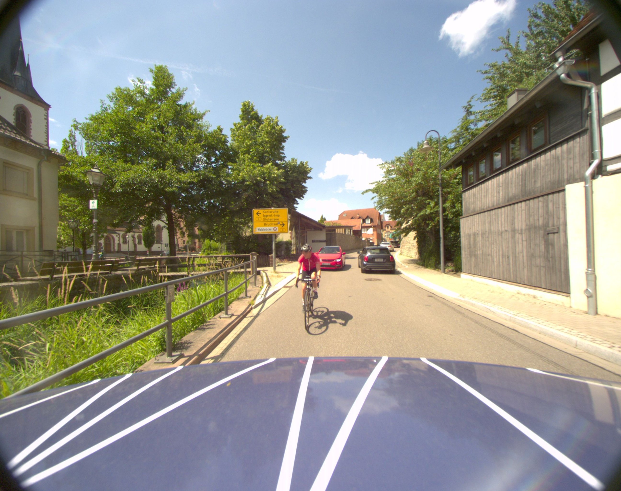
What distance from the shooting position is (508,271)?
627cm

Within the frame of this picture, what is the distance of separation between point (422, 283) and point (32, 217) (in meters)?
18.9

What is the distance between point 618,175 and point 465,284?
5337 mm

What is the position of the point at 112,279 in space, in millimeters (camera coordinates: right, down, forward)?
(-6341, 1010, 6931)

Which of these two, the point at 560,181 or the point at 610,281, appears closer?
the point at 610,281

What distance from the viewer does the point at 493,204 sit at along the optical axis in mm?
7000

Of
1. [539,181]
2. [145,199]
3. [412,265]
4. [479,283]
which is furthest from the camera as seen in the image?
[412,265]

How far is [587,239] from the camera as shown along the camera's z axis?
413 cm

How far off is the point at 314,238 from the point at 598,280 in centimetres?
2348

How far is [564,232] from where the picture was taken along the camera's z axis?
459 cm

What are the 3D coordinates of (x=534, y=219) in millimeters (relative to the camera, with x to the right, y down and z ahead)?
(5439, -677, 5314)

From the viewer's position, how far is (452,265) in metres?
12.0

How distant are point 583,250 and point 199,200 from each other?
20453 mm

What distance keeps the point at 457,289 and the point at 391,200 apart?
313 inches

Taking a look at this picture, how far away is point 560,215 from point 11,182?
20251 mm

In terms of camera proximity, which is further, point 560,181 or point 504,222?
point 504,222

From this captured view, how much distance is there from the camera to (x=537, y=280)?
5285mm

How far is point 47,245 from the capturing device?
451 inches

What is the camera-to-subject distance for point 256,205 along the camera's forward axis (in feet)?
69.6

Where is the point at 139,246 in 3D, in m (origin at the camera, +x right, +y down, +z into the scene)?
(-46.51, -0.38, 58.82)

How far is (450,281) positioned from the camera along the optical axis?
30.8 feet

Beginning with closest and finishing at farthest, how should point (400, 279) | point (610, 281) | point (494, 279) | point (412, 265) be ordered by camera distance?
point (610, 281)
point (494, 279)
point (400, 279)
point (412, 265)

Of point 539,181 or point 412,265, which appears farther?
point 412,265
